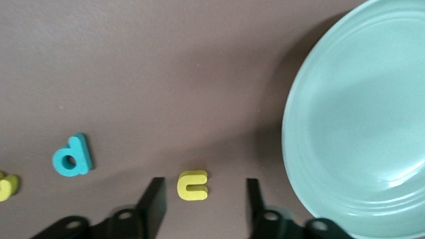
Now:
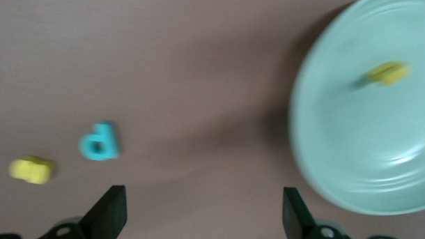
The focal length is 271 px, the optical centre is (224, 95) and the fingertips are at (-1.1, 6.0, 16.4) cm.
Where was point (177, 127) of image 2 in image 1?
[160, 142]
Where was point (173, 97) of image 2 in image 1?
[156, 109]
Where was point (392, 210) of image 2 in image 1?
[394, 236]
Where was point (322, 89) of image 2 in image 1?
[314, 103]
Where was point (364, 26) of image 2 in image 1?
[360, 37]
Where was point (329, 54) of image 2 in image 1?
[322, 66]
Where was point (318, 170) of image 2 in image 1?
[312, 191]
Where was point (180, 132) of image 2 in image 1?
[163, 147]
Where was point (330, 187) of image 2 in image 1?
[325, 210]
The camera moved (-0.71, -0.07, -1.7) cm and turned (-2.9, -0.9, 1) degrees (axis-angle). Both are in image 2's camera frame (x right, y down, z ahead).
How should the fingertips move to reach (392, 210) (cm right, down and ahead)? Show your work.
Same point in image 1: (394, 236)
Lens distortion: small
Corrected for the turn = (394, 236) rotated by (2.9, 0.9, -1) degrees = (398, 217)
Disparity in y = 217 - 210 = 7 px, too small to triangulate
Depth by eye ≈ 24.2 cm
Right of the camera ≈ 15.2 cm
Down from the camera ≈ 10.4 cm
Offset = (right, down, depth) - fingertips = (15.2, 10.4, 24.2) - (-1.1, 6.0, 16.4) = (16.3, 4.4, 7.8) cm
Would the fingertips close on that exact spot? no
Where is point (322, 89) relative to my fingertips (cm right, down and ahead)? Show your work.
Same point in image 1: (314, 103)
Lens distortion: small
Corrected for the turn = (314, 103) rotated by (2.9, 0.9, -1) degrees = (319, 88)
Disparity in x = 319 - 322 = -3 px, too small to triangulate
Depth by eye ≈ 22.1 cm
Right of the camera = (x - centre x) × depth / focal length = (322 - 224) × 22.1 / 271 = 8.0 cm
Down from the camera = (y - centre y) × depth / focal length = (89 - 95) × 22.1 / 271 = -0.5 cm
Offset = (right, down, depth) - fingertips = (8.0, -0.5, 22.1) - (-1.1, 6.0, 16.4) = (9.1, -6.5, 5.7) cm
Would the fingertips close on that exact spot? no
